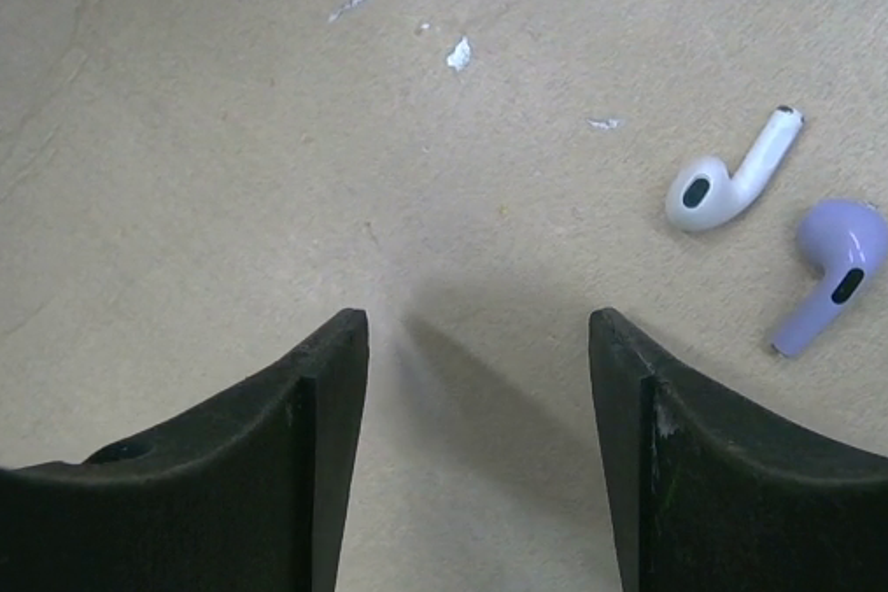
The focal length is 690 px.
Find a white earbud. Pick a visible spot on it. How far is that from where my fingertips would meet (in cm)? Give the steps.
Where the fingertips would meet: at (479, 324), depth ~ 15.0 cm
White earbud: at (704, 197), depth ~ 14.2 cm
Forward = object depth - fingertip depth = 14.2 - 15.0 = -0.8 cm
Right of the fingertips ~ 4.7 cm
Down from the fingertips ~ -2.7 cm
Distance = sqrt(forward**2 + right**2 + down**2) = sqrt((-0.8)**2 + 4.7**2 + (-2.7)**2) = 5.5 cm
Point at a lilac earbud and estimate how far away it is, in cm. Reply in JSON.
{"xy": [845, 237], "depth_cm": 13.1}
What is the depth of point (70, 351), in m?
0.19
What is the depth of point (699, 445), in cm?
7.7
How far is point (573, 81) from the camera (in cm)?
15.1
